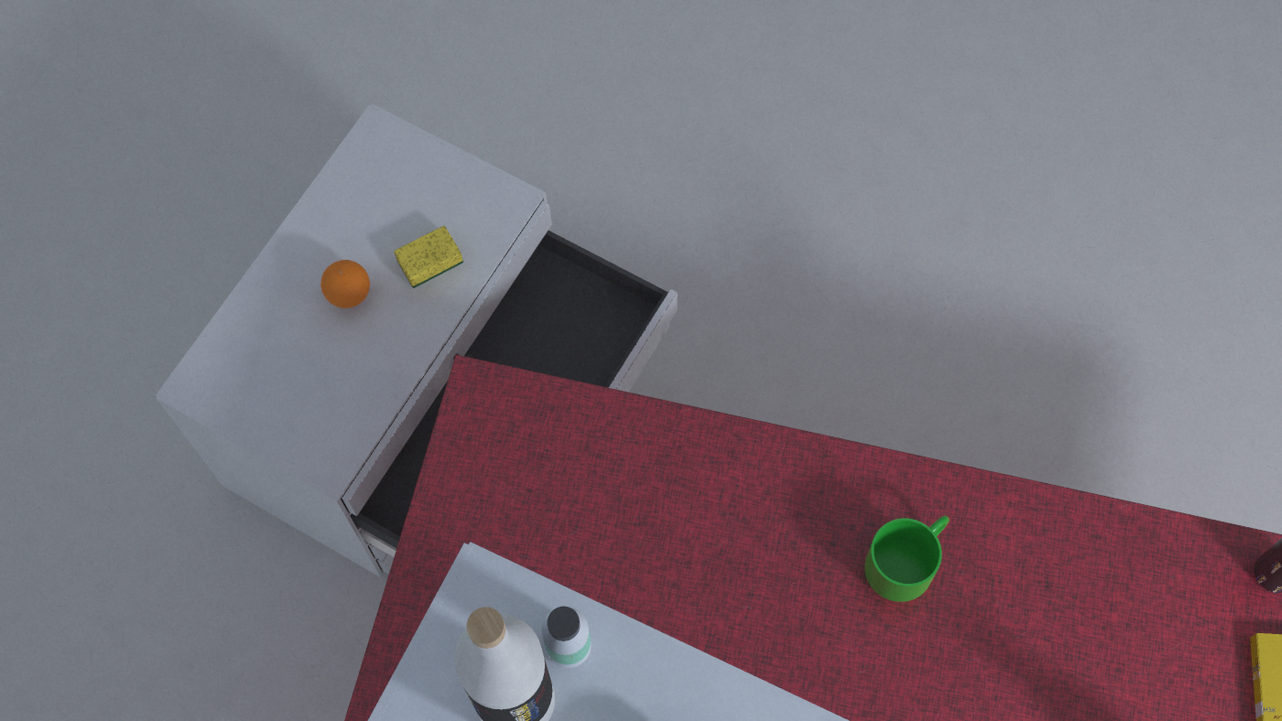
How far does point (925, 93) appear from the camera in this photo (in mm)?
3132

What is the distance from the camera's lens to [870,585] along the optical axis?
2158mm

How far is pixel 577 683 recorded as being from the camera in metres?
1.639

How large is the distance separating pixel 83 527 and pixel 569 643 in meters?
1.522

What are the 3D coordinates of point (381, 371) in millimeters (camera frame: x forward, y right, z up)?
(2490, -382, -15)

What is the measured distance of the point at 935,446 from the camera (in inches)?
112.83

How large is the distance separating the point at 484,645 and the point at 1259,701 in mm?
1158

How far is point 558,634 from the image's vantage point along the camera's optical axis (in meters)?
1.561

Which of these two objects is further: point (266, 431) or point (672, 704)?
point (266, 431)

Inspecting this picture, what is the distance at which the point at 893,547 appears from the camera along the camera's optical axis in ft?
7.131

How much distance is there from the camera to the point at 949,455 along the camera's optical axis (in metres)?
2.859

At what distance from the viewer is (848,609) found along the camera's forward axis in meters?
2.147

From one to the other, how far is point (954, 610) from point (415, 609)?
2.245ft

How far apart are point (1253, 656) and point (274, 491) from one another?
56.61 inches

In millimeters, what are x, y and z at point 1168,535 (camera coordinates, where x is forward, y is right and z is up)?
(2179, 679, -226)

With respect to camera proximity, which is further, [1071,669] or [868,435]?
[868,435]

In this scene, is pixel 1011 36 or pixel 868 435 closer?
pixel 868 435

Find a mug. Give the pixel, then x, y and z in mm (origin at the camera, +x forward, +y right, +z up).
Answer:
[904, 558], at (2168, 337, -254)
